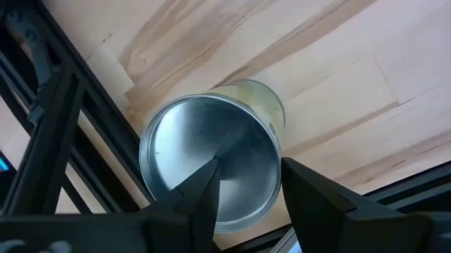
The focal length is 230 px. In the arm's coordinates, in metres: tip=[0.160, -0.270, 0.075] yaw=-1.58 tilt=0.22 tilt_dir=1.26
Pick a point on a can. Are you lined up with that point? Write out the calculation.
Can: at (221, 124)
Where the gripper would land: (248, 168)
Error right in the image ≈ -0.011 m
Error up in the image ≈ 0.023 m
Image right, in the arm's axes = (cos(yaw), sin(yaw)) = (cos(-1.58), sin(-1.58)) = (-0.009, -1.000)
Image up, in the arm's axes = (-sin(yaw), cos(yaw)) = (1.000, -0.009)
Move = error right · image right + error up · image up = -0.011 · (-0.009, -1.000) + 0.023 · (1.000, -0.009) = (0.023, 0.011) m
Goal = tip + move = (0.160, -0.270) + (0.023, 0.011) = (0.183, -0.259) m
Length of the move = √(0.023² + 0.011²) = 0.025 m
Lined up (within 0.02 m)? 0.025 ≥ 0.02, so no
